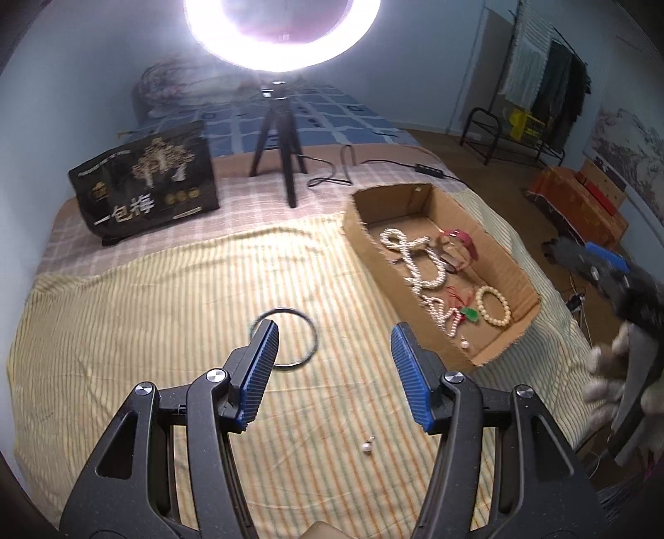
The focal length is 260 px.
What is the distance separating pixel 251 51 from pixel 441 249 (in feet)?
1.267

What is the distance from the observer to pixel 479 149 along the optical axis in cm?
173.8

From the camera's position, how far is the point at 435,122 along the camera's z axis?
1828 millimetres

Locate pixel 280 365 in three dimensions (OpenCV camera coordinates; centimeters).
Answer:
(-5.1, 10.2, 23.4)

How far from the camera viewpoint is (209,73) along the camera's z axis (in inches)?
28.90

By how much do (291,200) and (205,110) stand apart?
0.774 meters

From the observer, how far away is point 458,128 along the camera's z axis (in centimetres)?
190.4

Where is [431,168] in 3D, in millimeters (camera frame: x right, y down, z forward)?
(231, -217, 540)

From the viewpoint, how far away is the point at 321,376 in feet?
0.767

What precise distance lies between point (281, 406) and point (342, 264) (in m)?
0.189

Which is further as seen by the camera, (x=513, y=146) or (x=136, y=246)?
(x=513, y=146)

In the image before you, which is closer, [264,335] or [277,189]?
[264,335]

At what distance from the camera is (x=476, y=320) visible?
0.281 meters

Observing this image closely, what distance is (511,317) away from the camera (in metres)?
0.292

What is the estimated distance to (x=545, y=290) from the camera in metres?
0.340

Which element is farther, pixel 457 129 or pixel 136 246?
pixel 457 129

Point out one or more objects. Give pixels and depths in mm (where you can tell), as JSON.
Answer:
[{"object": "dark bangle", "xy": [309, 331]}, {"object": "black printed bag", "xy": [145, 187], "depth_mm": 292}, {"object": "cardboard box", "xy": [513, 271], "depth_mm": 287}, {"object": "cream bead bracelet", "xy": [493, 304]}, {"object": "black tripod", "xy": [280, 137], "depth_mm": 359}]

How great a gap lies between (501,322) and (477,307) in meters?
0.041
